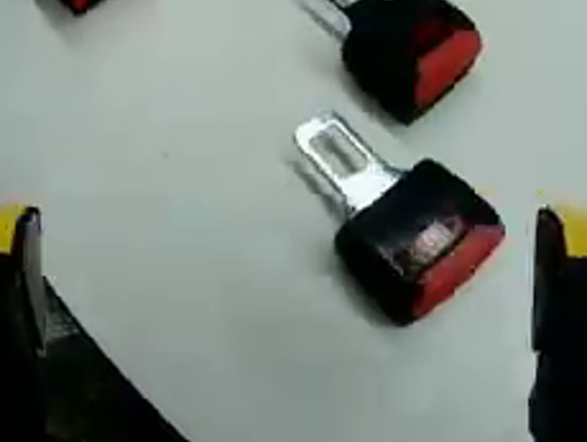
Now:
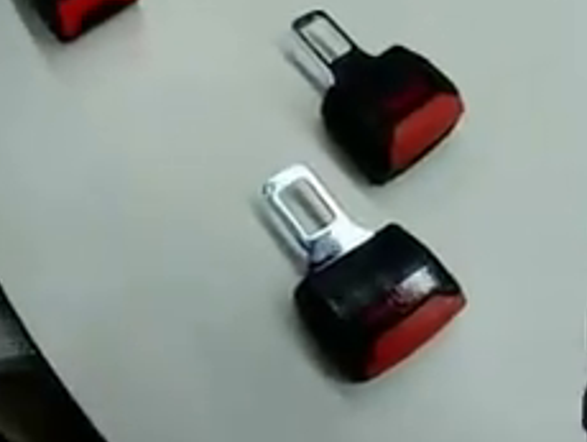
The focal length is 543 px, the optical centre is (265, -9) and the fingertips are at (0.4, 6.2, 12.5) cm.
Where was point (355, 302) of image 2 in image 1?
[396, 242]
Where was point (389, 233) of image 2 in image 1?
[422, 170]
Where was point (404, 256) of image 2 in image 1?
[440, 192]
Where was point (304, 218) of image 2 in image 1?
[337, 165]
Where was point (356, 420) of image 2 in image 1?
[401, 361]
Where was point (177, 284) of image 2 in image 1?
[209, 237]
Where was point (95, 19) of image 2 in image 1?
out of view
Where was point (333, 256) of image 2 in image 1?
[368, 199]
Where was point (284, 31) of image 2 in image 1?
out of view
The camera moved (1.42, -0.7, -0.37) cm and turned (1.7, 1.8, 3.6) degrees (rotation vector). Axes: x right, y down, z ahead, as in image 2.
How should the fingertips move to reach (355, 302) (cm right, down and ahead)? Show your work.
Match in image 1: (396, 242)
Lens distortion: too large to triangulate
Estimated depth ≈ 16.5 cm
Right of the camera ≈ 3.1 cm
Down from the camera ≈ 10.8 cm
From the fingertips = (right, down, depth) - fingertips = (3.1, 10.8, 16.5) - (0.4, 6.2, 12.5) = (2.7, 4.6, 4.0) cm
Between the fingers? no
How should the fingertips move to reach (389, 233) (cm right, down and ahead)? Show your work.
Match in image 1: (422, 170)
Lens distortion: too large to triangulate
Estimated depth ≈ 18.6 cm
Right of the camera ≈ 4.7 cm
Down from the camera ≈ 9.1 cm
From the fingertips = (right, down, depth) - fingertips = (4.7, 9.1, 18.6) - (0.4, 6.2, 12.5) = (4.3, 2.9, 6.1) cm
Between the fingers? no
